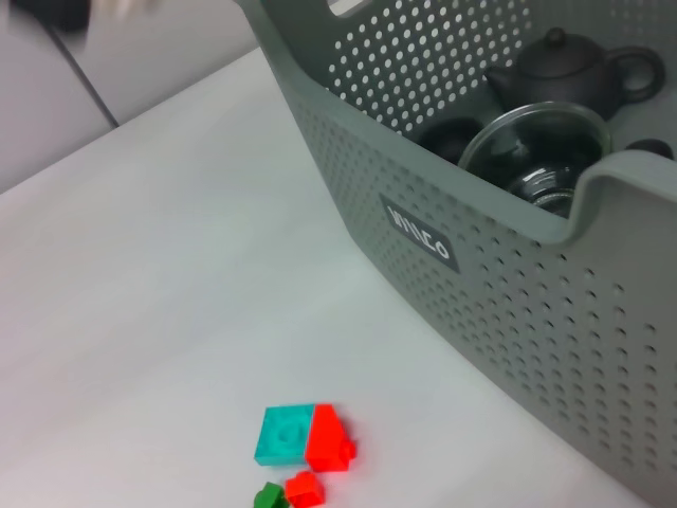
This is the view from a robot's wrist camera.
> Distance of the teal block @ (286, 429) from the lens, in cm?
About 34.5 cm
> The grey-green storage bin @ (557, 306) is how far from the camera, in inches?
About 8.5 in
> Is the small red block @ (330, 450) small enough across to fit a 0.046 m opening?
Yes
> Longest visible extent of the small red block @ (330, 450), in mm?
About 32 mm
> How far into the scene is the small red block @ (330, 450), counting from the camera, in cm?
About 32.1 cm
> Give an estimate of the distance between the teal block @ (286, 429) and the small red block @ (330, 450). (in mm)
About 34 mm
